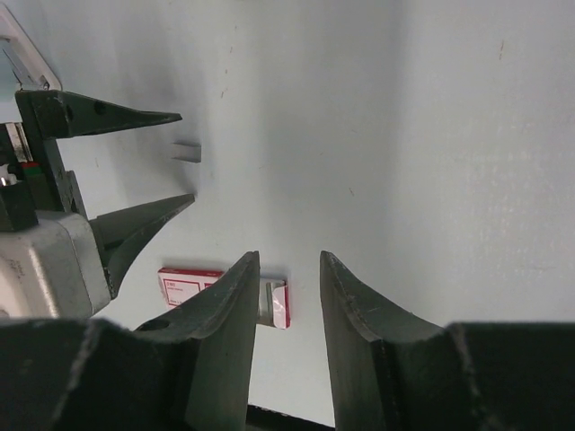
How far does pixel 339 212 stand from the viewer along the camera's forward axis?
9.71 inches

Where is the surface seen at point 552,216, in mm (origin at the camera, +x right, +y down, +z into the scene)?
(147, -1, 196)

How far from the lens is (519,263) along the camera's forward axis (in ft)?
0.684

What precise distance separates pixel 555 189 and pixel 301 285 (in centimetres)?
17.5

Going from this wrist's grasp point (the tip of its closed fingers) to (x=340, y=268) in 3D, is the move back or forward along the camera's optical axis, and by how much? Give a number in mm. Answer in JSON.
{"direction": "back", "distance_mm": 35}

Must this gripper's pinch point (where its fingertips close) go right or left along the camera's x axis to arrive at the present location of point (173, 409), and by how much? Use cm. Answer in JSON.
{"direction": "left", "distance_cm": 1.6}

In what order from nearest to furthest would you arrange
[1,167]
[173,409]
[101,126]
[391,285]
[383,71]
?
[173,409] → [1,167] → [101,126] → [383,71] → [391,285]

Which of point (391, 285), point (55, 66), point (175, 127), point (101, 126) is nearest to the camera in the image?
point (101, 126)

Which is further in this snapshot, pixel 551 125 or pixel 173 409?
pixel 551 125

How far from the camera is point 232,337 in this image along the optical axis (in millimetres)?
80

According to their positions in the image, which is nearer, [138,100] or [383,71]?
[383,71]

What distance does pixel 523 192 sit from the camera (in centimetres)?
19.8

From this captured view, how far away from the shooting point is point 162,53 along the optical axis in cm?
27.1

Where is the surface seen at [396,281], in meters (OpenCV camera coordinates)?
(0.073, 0.044, 0.243)

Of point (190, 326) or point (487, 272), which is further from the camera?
point (487, 272)

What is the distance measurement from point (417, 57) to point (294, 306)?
196mm

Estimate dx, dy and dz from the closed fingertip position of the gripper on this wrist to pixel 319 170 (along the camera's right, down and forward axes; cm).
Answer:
(2.0, -5.0, 9.5)

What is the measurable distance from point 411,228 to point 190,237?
0.604 feet

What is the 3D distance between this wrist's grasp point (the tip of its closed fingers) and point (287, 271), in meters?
0.129

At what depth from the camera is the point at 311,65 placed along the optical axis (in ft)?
0.749

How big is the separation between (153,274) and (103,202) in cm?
8.5

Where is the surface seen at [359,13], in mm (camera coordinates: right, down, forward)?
(41, -123, 208)

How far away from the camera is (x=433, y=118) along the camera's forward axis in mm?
207

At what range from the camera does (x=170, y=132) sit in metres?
0.287

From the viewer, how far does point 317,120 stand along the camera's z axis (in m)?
0.236

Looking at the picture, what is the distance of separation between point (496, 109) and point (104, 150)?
12.37 inches

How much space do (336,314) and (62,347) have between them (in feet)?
0.220
